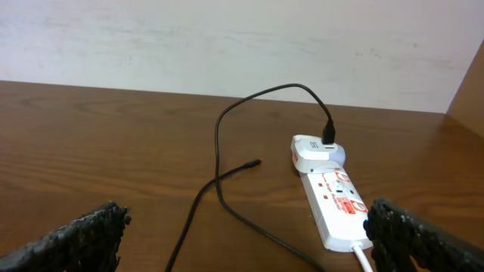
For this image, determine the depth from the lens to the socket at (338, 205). The depth is 294 mm.
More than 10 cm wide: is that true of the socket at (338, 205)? nope
